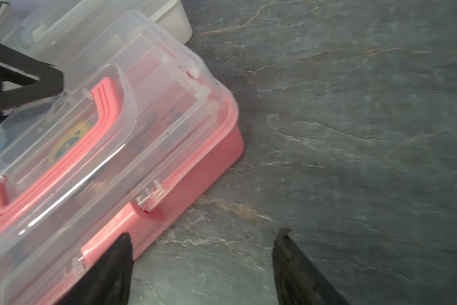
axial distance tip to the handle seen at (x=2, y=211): 1.8 inches
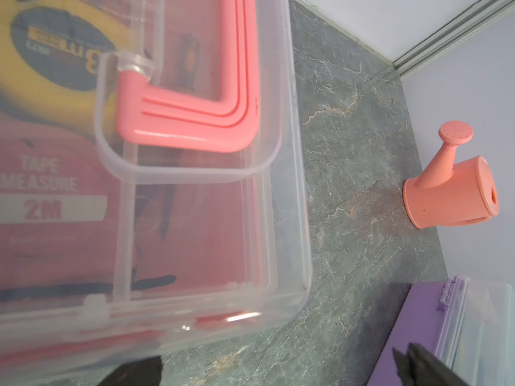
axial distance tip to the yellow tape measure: 4.1 inches
